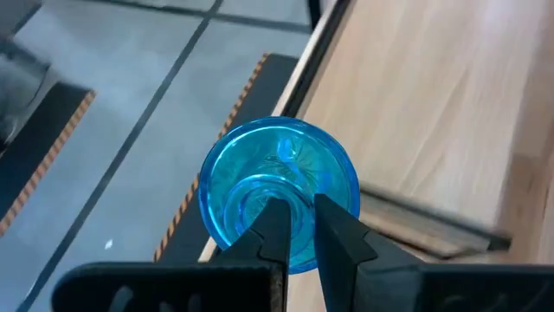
### am i right that the surface at (x=362, y=289) is further from camera than the surface at (x=112, y=226)
Return a boolean.
false

### What's the 3D distance the surface at (x=120, y=82) to the surface at (x=362, y=289)?
7.5 feet

### Distance from the surface at (x=537, y=98) to the surface at (x=83, y=89)?
8.1 feet

### i need the depth for the surface at (x=120, y=82)
6.4 feet

### Depth-wise, the surface at (x=537, y=98) or the surface at (x=492, y=21): which comes first?
the surface at (x=492, y=21)

